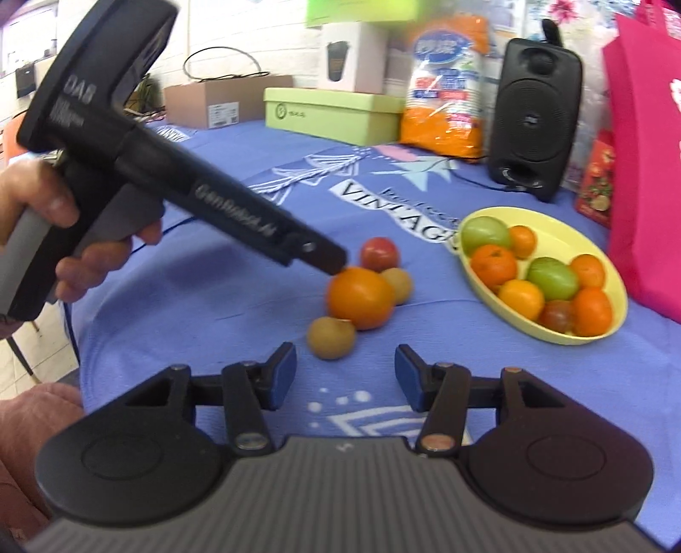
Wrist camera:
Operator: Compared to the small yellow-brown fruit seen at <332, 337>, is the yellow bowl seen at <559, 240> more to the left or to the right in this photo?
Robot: right
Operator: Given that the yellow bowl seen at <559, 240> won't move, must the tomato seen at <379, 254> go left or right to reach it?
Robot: right
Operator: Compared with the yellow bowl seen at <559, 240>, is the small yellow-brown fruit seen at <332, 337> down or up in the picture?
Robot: down
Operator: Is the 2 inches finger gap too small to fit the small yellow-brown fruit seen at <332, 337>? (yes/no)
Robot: No
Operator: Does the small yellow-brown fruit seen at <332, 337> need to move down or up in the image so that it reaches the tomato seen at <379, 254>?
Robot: up
